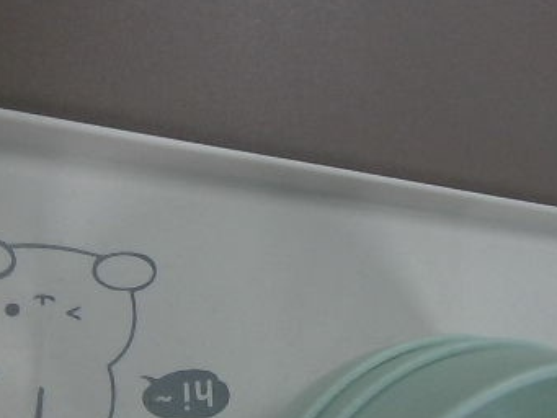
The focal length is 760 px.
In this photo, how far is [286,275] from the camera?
265mm

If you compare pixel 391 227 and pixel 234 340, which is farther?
pixel 391 227

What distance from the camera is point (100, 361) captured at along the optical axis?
0.237 meters

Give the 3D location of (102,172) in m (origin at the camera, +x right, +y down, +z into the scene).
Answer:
(-0.055, -0.011, 0.243)

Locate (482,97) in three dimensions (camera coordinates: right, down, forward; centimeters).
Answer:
(8.4, -4.6, 30.9)

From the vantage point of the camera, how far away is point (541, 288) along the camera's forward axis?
311mm

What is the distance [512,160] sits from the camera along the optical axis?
31.2 cm

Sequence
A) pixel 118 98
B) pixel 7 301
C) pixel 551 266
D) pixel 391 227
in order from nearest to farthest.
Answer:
pixel 7 301, pixel 118 98, pixel 391 227, pixel 551 266

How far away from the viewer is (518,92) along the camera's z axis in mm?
317

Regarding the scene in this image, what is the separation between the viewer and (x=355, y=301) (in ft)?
0.902

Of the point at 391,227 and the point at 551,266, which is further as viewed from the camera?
the point at 551,266

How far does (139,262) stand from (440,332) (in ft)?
0.390

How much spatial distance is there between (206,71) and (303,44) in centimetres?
3.9

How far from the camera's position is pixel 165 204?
250 mm

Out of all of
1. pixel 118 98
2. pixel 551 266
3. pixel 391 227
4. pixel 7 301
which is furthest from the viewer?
pixel 551 266

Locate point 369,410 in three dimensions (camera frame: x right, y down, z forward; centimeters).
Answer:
(2.5, 5.6, 20.6)

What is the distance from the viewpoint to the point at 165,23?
257 mm

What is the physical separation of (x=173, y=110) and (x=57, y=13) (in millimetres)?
46

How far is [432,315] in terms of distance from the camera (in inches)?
11.32

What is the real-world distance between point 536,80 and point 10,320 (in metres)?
0.229

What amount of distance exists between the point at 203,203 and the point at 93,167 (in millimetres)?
37

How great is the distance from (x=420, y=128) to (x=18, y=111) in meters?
0.147
